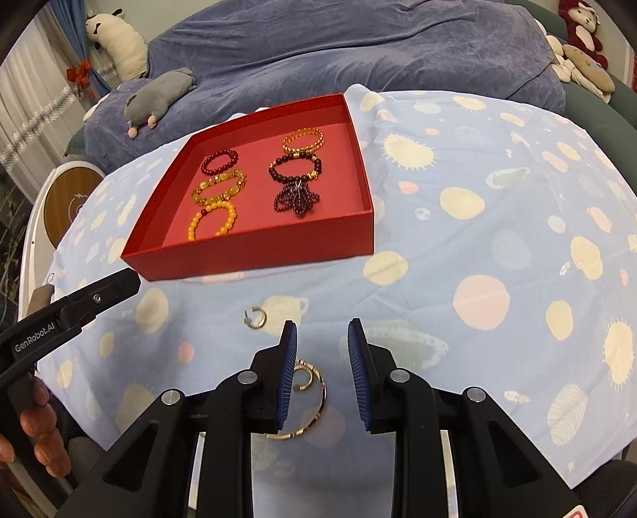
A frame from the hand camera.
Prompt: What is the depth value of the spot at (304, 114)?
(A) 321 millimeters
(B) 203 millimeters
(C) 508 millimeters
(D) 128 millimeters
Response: A

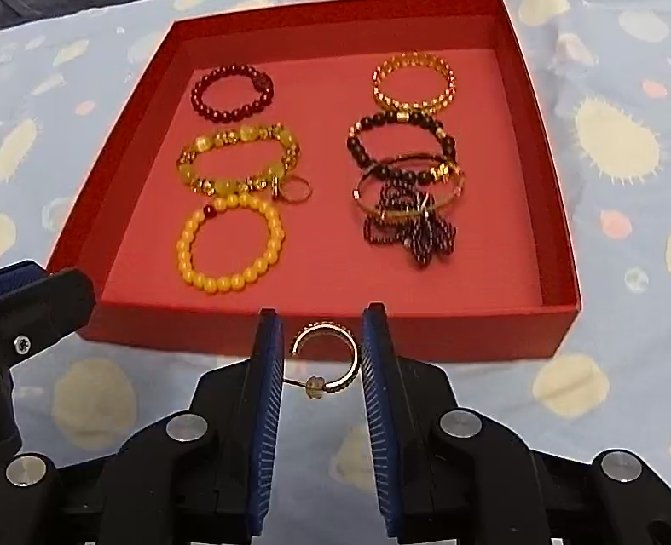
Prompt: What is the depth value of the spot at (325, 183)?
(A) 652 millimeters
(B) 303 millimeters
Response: B

